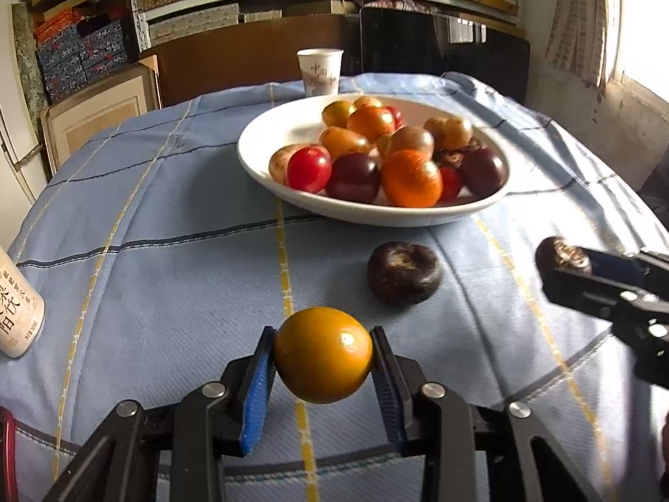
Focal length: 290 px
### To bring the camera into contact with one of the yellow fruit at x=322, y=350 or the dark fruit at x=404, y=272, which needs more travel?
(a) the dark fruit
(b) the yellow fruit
(a) the dark fruit

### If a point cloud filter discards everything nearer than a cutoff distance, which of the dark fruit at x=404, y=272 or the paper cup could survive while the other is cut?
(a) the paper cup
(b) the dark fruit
(a) the paper cup

